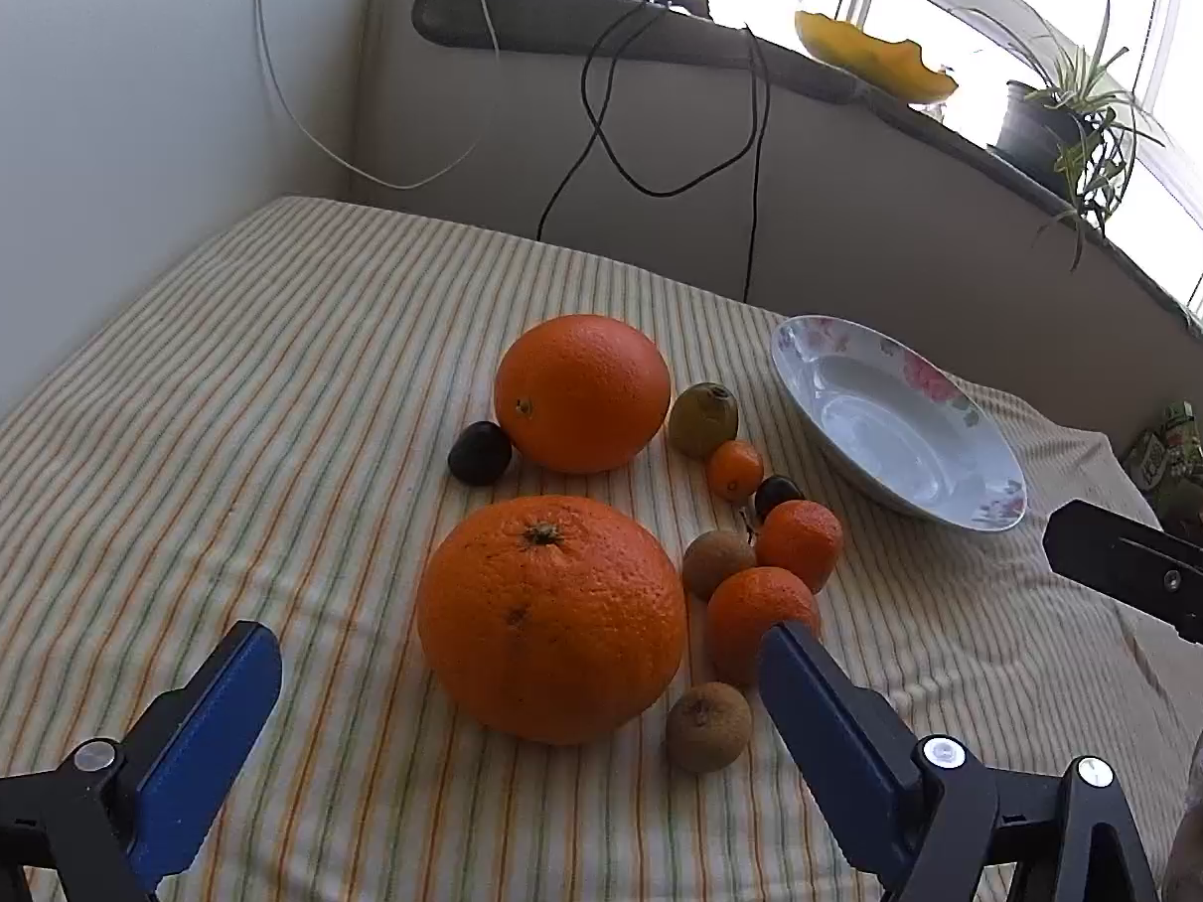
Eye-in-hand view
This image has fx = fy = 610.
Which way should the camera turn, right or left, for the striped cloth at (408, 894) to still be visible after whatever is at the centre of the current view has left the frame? Left.
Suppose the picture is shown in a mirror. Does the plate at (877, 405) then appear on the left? Yes.
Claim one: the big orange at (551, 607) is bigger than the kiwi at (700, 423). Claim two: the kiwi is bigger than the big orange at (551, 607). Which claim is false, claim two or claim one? Claim two.
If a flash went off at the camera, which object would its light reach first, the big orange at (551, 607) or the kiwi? The big orange.
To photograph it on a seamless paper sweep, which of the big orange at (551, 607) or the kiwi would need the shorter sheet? The kiwi.
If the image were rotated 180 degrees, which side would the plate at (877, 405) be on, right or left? Left.
